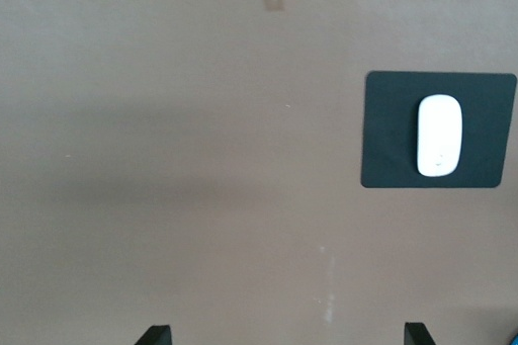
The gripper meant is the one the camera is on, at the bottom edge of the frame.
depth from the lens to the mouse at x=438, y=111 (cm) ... 51.8
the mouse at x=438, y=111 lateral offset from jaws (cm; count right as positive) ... +17.3
